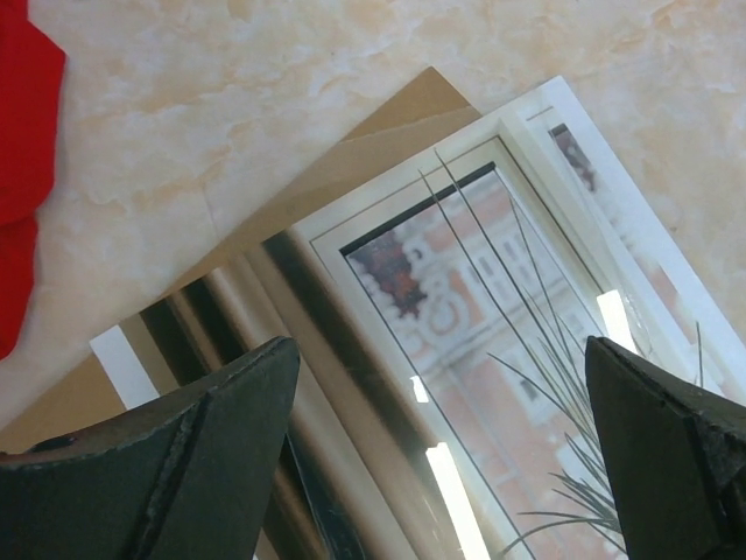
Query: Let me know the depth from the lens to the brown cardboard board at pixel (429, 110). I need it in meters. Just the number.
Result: 0.290
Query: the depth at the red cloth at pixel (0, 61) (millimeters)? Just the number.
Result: 241
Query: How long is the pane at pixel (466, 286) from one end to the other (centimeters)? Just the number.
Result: 19.2
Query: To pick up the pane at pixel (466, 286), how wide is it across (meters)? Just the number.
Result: 0.100
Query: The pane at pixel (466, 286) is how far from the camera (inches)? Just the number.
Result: 10.9
